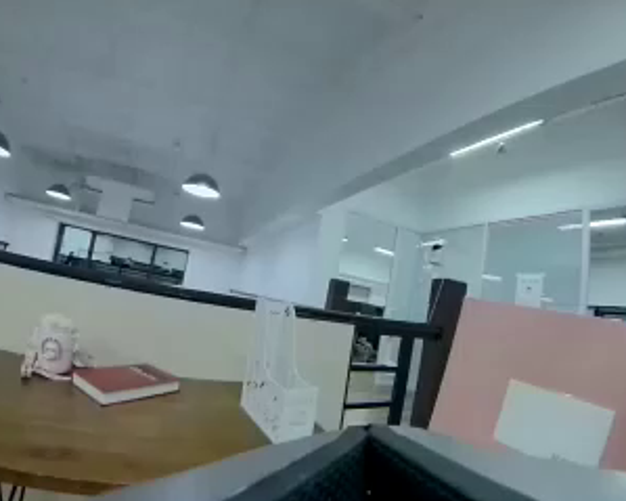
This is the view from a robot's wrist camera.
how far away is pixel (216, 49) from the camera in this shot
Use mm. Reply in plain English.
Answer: Measured from the camera, pixel (216, 49) is 3275 mm away.
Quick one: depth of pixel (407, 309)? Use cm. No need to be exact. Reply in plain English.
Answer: Pixel (407, 309) appears at a camera distance of 454 cm.
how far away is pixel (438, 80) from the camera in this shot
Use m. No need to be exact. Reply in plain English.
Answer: Pixel (438, 80) has a depth from the camera of 1.84 m.
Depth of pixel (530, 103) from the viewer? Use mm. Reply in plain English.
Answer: Relative to the camera, pixel (530, 103) sits at a depth of 1220 mm.
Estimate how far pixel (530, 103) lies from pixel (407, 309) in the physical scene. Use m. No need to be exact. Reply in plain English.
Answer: Taking depth into account, pixel (407, 309) and pixel (530, 103) are 3.71 m apart.
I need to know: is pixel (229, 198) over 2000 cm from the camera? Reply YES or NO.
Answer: NO
